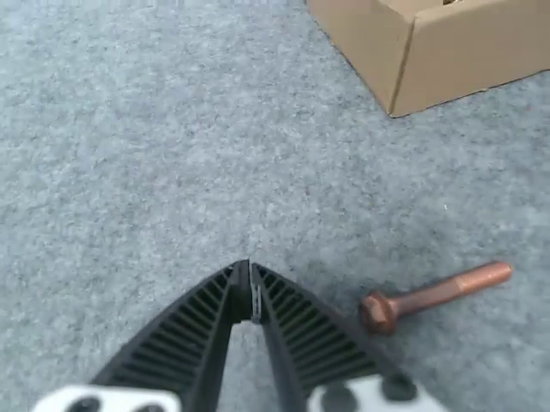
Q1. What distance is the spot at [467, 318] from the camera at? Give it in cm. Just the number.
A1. 17.8

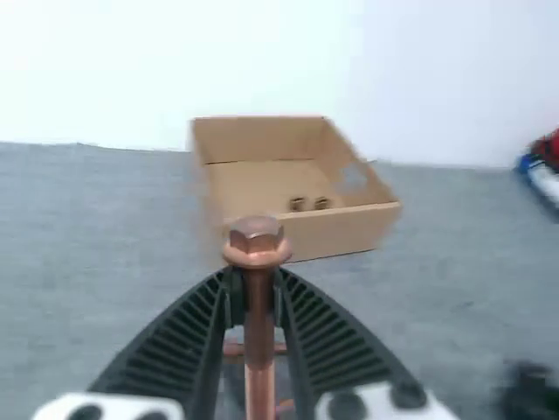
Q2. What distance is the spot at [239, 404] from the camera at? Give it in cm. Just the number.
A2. 29.4

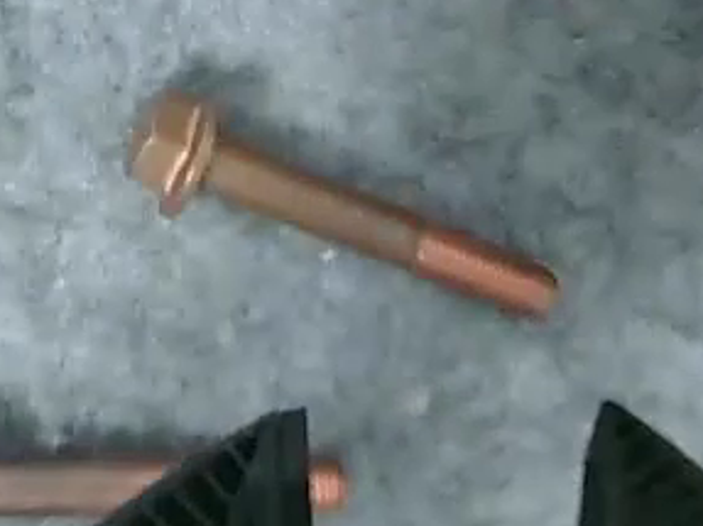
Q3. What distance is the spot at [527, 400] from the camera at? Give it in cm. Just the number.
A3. 20.1

